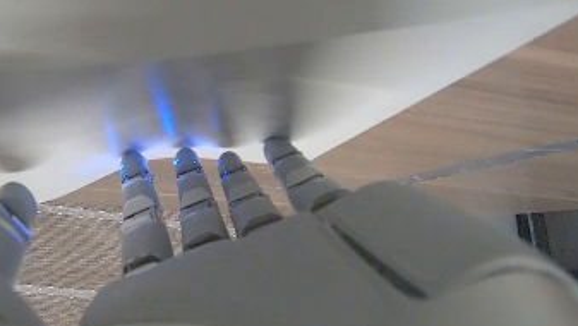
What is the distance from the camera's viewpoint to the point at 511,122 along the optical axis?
0.189 metres

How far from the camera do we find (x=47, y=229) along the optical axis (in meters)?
0.511

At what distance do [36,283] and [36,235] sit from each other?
0.211ft

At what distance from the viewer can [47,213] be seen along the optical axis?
0.515 metres

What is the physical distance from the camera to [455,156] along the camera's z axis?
0.808 ft

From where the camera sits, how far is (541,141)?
0.217 m

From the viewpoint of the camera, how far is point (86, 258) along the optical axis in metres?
0.532

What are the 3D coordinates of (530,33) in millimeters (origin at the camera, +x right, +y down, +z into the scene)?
(59, -31, 120)

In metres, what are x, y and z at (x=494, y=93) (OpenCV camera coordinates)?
(0.068, -0.023, 0.159)

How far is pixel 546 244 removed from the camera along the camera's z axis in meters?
1.842

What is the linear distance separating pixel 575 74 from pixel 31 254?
0.599 m

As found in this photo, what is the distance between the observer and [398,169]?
0.270 meters

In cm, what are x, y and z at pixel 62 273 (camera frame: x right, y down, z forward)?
(-33.5, 15.4, 51.3)

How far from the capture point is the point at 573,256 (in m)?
1.758
